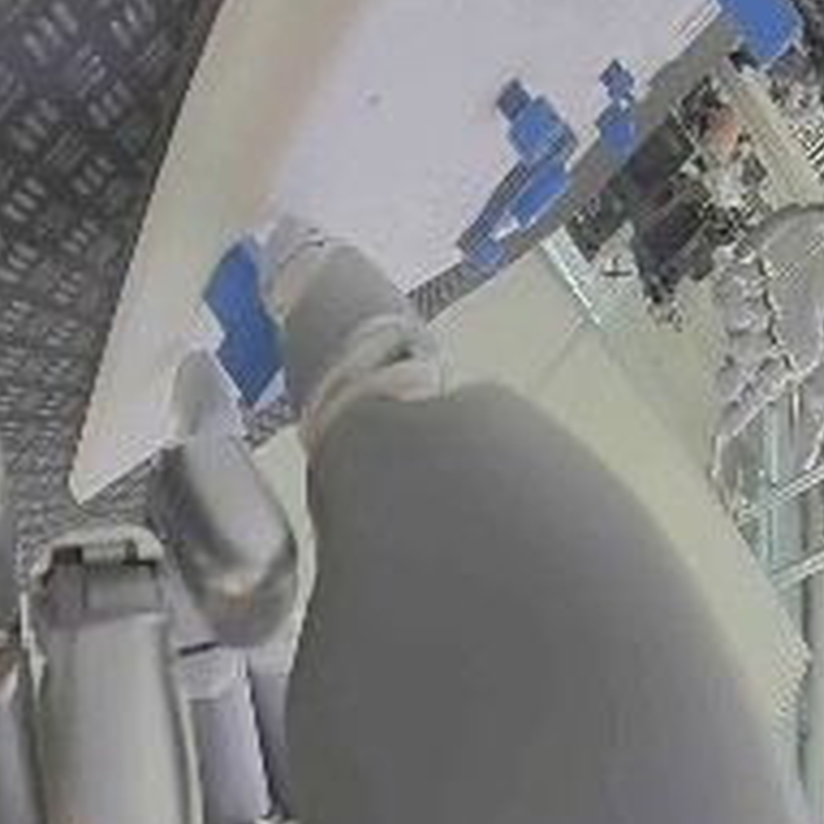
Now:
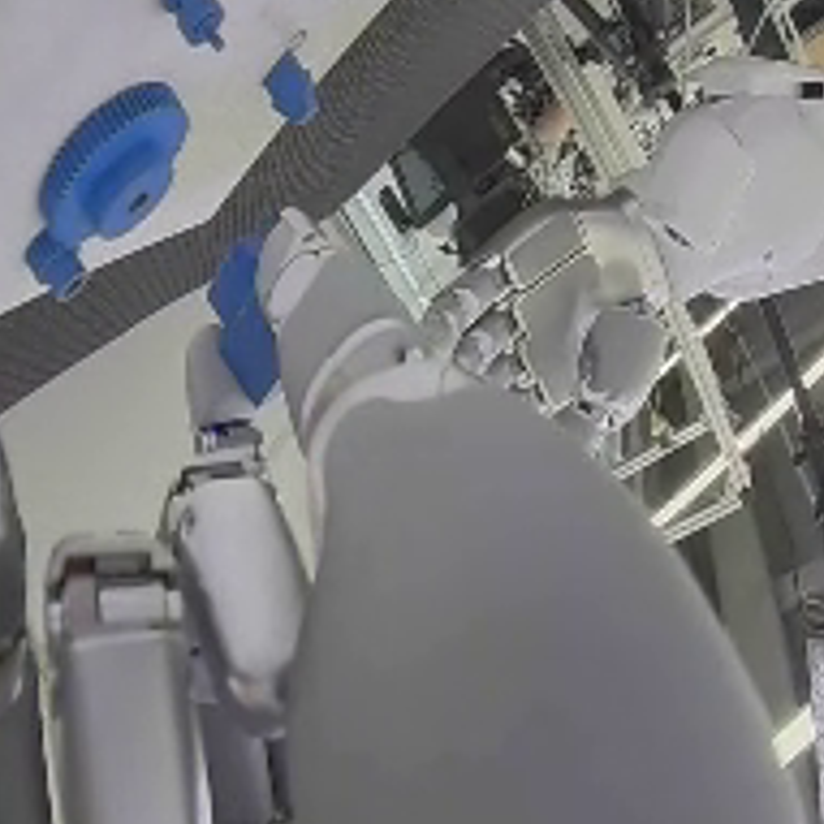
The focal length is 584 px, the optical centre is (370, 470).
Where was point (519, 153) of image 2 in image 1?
[694, 165]
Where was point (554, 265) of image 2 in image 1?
[803, 260]
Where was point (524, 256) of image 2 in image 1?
[781, 254]
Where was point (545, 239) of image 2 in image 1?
[796, 241]
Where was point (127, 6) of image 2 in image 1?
[582, 81]
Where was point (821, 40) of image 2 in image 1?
out of view
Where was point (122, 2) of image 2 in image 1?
[583, 78]
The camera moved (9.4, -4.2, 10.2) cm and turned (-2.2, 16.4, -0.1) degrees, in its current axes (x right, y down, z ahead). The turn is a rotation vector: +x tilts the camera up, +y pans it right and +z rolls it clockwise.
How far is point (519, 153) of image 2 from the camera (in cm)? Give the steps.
Same point in image 1: (694, 165)
Lens distortion: too large to triangulate
Depth by eye ≈ 171.5 cm
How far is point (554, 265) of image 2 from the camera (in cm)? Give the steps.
Same point in image 1: (803, 260)
Lens distortion: too large to triangulate
Depth by eye ≈ 26.7 cm
